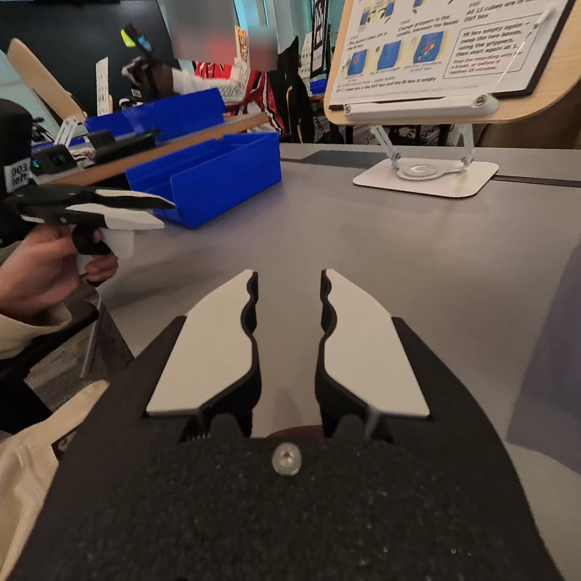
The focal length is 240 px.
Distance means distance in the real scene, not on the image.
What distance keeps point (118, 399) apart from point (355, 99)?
515mm

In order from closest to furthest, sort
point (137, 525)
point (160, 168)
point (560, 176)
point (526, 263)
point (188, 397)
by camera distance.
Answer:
point (137, 525)
point (188, 397)
point (526, 263)
point (560, 176)
point (160, 168)

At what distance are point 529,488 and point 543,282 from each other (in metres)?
0.196

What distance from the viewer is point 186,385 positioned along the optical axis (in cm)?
6.7

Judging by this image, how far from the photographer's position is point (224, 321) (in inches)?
3.56

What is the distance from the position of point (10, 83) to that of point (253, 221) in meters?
4.822

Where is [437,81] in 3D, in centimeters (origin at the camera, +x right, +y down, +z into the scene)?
(19.8, -28.3, 32.9)

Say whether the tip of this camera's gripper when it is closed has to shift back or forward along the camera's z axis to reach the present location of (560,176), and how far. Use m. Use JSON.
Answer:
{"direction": "forward", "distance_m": 0.244}

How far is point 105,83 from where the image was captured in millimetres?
1718

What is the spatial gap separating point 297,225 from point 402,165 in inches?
11.50

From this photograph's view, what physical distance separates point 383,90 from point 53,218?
1.542 ft

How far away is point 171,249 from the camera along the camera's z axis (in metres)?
0.436

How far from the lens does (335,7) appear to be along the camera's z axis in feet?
15.195

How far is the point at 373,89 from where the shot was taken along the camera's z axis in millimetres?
387

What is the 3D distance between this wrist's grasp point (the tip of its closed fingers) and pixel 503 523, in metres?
0.119

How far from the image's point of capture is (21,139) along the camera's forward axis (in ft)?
0.802

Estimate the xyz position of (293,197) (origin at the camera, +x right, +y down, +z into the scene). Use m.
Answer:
(0.005, -0.197, 0.517)

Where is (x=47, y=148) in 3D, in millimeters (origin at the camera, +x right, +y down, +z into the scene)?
(-661, -386, 661)

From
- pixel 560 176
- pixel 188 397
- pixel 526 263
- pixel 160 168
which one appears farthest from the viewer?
pixel 160 168

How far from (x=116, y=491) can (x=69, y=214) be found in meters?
0.301

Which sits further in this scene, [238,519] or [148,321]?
[148,321]

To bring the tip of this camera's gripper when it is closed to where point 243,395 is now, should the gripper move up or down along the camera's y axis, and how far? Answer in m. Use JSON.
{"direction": "down", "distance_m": 0.040}

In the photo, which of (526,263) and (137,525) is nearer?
(137,525)

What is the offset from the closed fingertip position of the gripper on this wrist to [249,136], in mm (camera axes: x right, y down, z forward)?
(-101, -370, 459)

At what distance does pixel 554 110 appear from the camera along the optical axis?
1174 millimetres

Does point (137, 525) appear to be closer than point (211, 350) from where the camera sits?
Yes

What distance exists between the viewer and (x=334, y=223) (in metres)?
0.403
